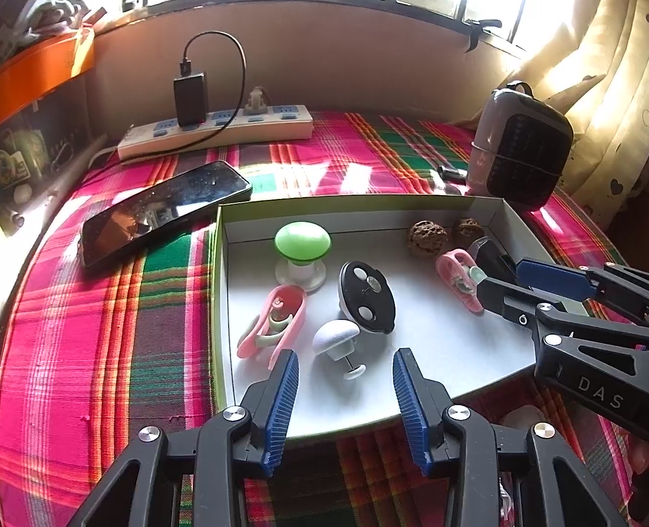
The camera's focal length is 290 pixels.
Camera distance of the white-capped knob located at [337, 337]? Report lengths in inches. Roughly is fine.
The camera is 5in from the white-capped knob located at [337, 337].
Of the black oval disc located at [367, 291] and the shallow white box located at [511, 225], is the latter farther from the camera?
Yep.
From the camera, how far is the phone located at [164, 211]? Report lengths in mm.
Approximately 217mm.
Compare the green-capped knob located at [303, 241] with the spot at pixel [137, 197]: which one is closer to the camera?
The green-capped knob located at [303, 241] is nearer the lens.
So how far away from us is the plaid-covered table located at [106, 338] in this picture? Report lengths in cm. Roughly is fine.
About 15cm from the camera.
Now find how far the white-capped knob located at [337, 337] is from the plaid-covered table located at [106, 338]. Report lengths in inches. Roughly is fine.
Approximately 6in.
